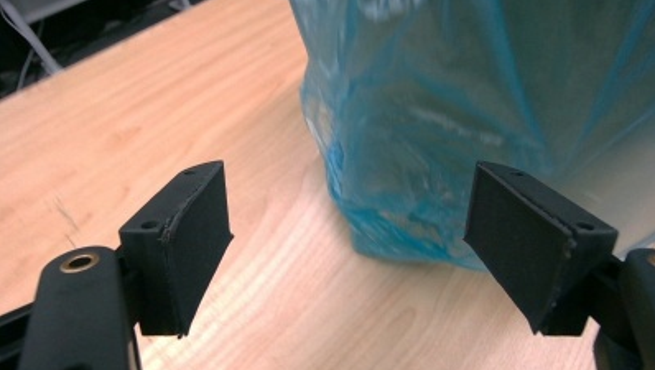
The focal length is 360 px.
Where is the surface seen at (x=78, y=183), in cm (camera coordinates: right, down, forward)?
(-21.1, -0.1, 29.6)

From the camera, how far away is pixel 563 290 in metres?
0.074

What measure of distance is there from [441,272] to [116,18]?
2.335m

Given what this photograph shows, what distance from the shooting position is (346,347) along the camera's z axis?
198 mm

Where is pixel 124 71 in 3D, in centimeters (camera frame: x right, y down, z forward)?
(-23.4, -13.1, 40.4)

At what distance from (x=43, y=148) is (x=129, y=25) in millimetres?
2004

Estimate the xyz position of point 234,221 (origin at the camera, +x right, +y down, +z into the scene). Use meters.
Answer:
(-0.068, 0.026, 0.259)

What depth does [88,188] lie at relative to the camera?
0.291 meters

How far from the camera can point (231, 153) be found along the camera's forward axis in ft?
0.995

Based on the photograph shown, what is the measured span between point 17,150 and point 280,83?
258mm

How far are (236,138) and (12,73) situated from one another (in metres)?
2.050

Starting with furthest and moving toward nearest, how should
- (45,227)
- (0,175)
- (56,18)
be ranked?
(56,18) → (0,175) → (45,227)

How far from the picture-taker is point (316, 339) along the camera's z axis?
0.664ft

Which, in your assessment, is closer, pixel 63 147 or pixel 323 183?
pixel 323 183

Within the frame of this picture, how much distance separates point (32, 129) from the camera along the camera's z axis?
0.350m

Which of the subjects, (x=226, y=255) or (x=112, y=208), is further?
(x=112, y=208)

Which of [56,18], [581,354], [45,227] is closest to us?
[581,354]

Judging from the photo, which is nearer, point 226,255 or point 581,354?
point 581,354

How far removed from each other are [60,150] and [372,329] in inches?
12.62

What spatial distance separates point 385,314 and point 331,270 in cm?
4.3

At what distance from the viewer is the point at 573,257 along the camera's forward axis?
71 mm

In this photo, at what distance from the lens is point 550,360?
187mm

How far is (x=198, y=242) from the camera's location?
0.277 feet
